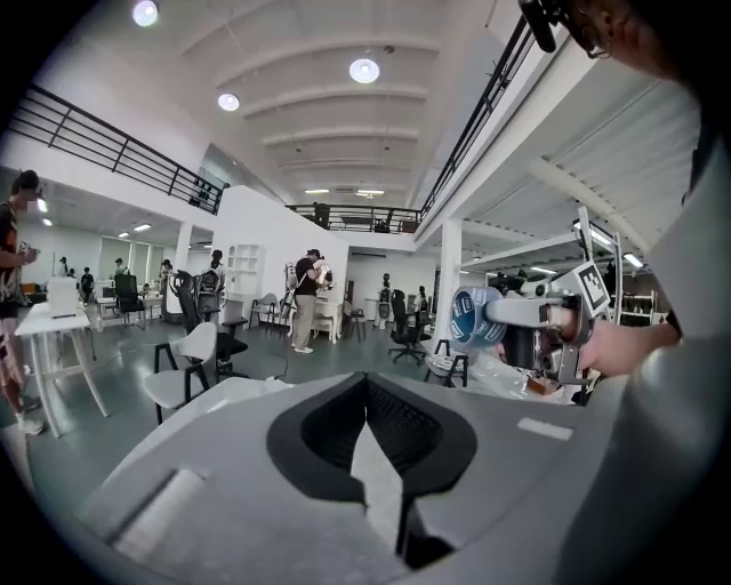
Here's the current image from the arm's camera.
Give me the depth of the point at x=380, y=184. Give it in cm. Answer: 764.4 cm
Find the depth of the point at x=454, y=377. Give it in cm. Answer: 149.1 cm
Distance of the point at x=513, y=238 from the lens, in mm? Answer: 3149 mm
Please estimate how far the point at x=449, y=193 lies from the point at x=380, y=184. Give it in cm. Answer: 645.6 cm
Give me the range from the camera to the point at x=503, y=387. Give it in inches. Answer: 51.9 in
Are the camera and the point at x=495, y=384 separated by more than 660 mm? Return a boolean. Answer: true
